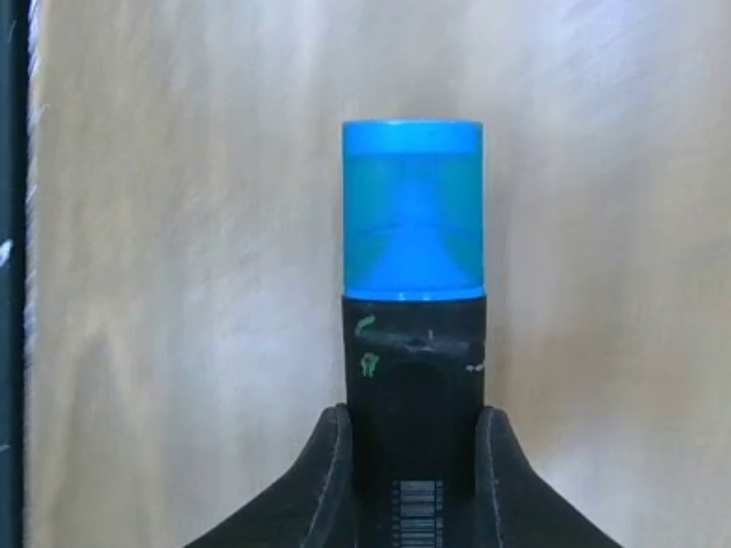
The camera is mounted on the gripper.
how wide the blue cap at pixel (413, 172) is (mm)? 25
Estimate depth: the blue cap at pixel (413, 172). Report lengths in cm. 13.0
